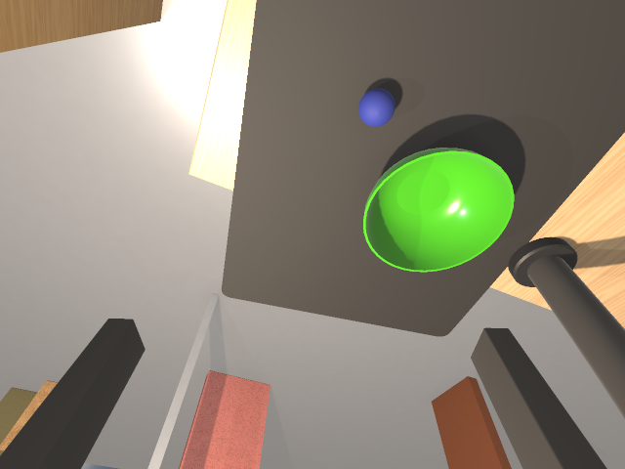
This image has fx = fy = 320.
Operator: What distance is there between the bowl located at (x=437, y=209) and the ball located at (x=376, y=107)?
Robot: 7.3in.
Operator: What distance is there between the spot at pixel (x=482, y=323) and the spot at pixel (x=307, y=407)?
Robot: 57.3in.
Operator: What distance is there between the spot at pixel (x=569, y=63) and the spot at pixel (x=38, y=203)?
Robot: 69.6in.
Operator: What distance is there between the spot at pixel (x=550, y=407) and the spot at pixel (x=28, y=82)?
Robot: 59.5in.
